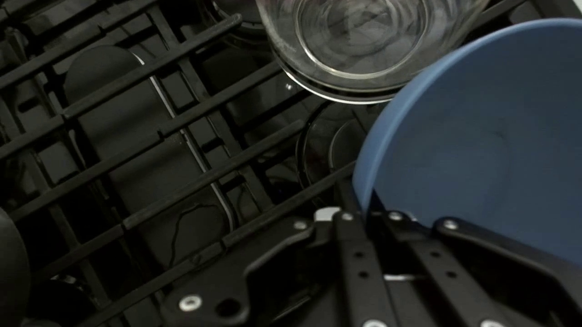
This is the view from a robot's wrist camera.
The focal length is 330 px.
which of the purple bowl near (482,136) and pixel (322,307) does the camera see from farther away
purple bowl near (482,136)
which of pixel (363,231) and pixel (379,184) does the camera see from farther away
pixel (379,184)
which of pixel (484,202) and pixel (547,102) does the camera see from farther away
pixel (484,202)
How far back from the lens is pixel (398,158)? Measure in centimetres. A rough figure will do. Leave out the unit.
20
Could you tell me how far apart pixel (547,102) and pixel (398,158) really are? Measure in centimetres. A rough figure will do. Leave out the unit.
9
distance camera pixel (410,202)
Measure in centimetres. A rough figure will do. Leave out the unit.
21
If you stretched a string from pixel (363,231) straight to the purple bowl near (482,136), how long would it be? Measure in centimetres. A rough figure will do. Leave out the unit.
14
